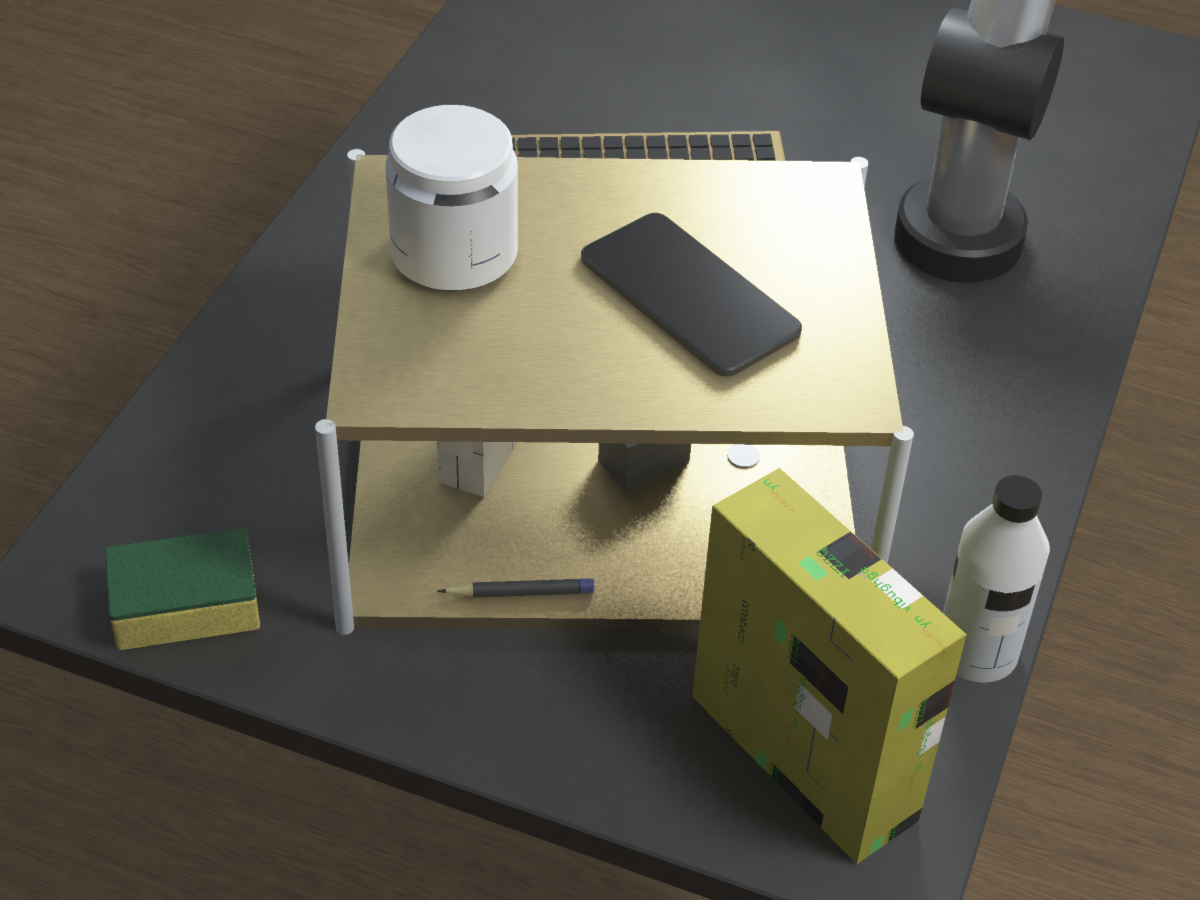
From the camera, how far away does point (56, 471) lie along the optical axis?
255.1 centimetres

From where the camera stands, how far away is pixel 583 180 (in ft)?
4.775

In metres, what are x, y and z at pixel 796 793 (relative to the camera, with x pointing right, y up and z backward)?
(0.129, -0.225, -1.325)

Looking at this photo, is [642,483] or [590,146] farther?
[590,146]

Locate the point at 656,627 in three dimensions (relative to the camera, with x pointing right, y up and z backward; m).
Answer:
(0.040, -0.125, -1.427)

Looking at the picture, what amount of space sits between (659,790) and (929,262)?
1.873 feet

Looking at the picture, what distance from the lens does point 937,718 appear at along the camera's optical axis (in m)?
1.235

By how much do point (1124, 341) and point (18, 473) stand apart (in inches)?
57.86

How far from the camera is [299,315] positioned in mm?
1645

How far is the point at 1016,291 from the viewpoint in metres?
1.691

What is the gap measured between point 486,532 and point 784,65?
656mm

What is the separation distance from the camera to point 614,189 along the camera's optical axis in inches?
57.06

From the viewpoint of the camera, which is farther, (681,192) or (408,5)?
(408,5)

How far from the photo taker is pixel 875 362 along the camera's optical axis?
133.3cm

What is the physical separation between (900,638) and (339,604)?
1.361ft

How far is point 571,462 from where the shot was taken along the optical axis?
1.523 m

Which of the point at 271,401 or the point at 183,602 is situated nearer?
the point at 183,602
